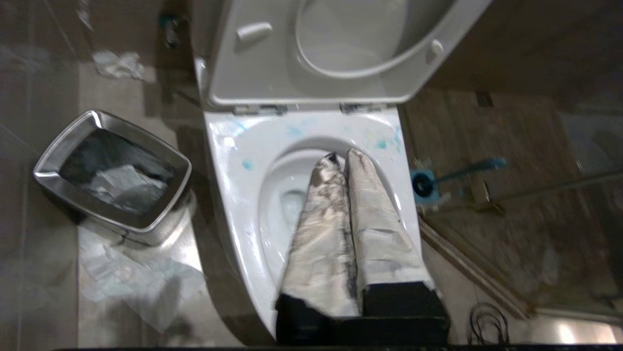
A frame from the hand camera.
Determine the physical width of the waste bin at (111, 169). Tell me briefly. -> Just about 25.2 cm.
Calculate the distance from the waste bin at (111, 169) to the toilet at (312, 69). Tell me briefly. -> 52.1 cm
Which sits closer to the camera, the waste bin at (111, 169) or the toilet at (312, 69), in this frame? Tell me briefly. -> Should be the toilet.
